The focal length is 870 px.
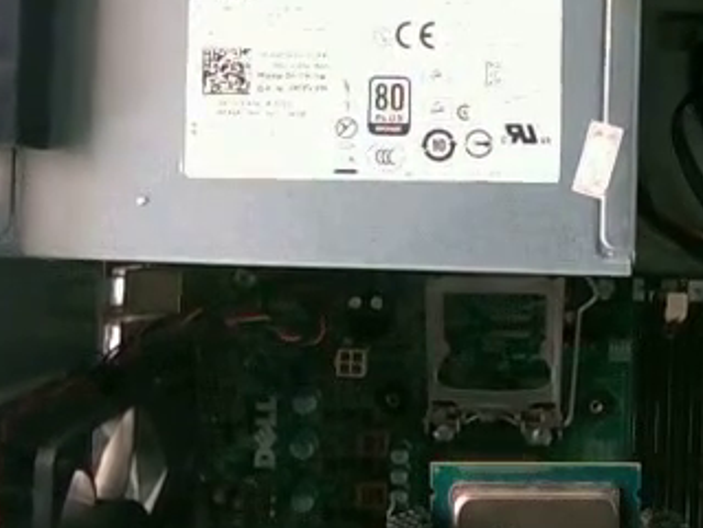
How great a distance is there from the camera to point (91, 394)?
0.229 meters

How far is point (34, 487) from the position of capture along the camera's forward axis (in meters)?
0.195

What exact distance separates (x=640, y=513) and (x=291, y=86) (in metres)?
0.107

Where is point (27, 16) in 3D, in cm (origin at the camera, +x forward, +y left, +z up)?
(18.2, 6.4, 5.0)

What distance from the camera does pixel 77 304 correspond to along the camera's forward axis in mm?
281

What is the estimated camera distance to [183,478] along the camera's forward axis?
287 millimetres

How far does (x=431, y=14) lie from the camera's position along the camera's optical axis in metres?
0.177

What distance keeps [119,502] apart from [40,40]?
0.398 feet

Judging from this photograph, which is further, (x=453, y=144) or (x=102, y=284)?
(x=102, y=284)

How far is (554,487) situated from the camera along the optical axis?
0.153m

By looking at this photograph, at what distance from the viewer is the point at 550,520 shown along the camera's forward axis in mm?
152

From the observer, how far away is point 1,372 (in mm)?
229

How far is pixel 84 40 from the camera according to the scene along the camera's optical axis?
7.41 inches

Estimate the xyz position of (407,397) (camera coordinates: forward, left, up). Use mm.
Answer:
(326, -22, -49)

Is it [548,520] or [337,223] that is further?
[337,223]

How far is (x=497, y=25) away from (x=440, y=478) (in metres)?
0.091

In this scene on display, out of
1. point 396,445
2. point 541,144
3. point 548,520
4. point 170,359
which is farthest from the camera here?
point 396,445

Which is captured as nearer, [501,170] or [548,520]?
[548,520]

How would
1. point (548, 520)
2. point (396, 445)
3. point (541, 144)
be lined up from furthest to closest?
1. point (396, 445)
2. point (541, 144)
3. point (548, 520)

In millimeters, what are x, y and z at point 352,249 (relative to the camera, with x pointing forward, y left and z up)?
(183, -1, 3)

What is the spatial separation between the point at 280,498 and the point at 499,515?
0.641 ft

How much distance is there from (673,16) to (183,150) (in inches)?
8.37

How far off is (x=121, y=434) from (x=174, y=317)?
0.192 feet
